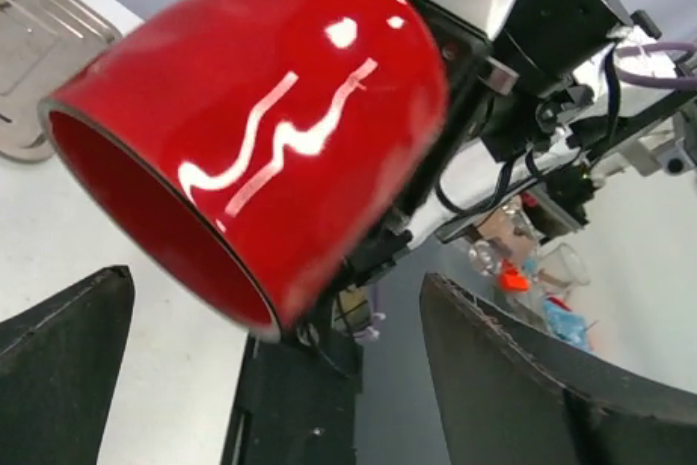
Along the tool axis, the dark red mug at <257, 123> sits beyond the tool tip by 0.026 m.
